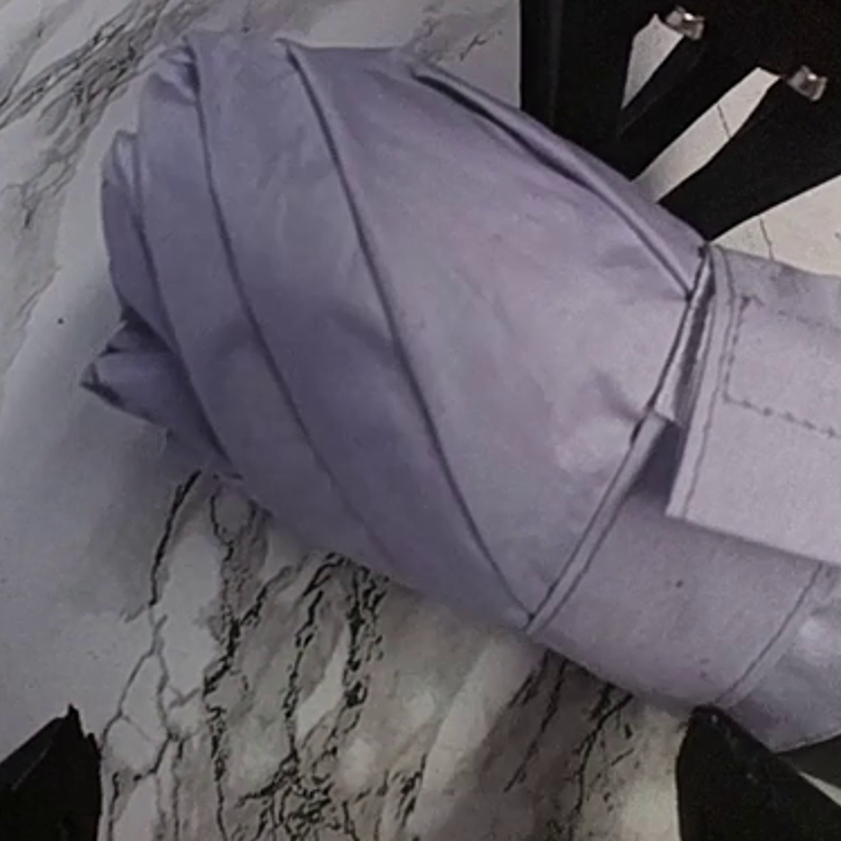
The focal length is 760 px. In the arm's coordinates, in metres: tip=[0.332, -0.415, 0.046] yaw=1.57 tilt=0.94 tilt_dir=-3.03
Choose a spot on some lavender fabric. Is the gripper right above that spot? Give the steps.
Lavender fabric: pixel (675, 457)
Spot straight below the gripper: (418, 761)
Gap right in the image: about 0.038 m
Gap up in the image: about 0.031 m
Image right, in the arm's axes = (cos(yaw), sin(yaw)) = (cos(1.57), sin(1.57)) = (0.001, 1.000)
Image up, in the arm's axes = (-sin(yaw), cos(yaw)) = (-1.000, 0.001)
Move = gap right * image right + gap up * image up = 0.038 * (0.001, 1.000) + 0.031 * (-1.000, 0.001) = (-0.031, 0.038) m
New position = tip + move = (0.332, -0.415) + (-0.031, 0.038) = (0.301, -0.377) m
Distance to move = sqrt((-0.031)^2 + 0.038^2) = 0.049 m
Lined up (within 0.02 m)? 0.049 >= 0.02, so no
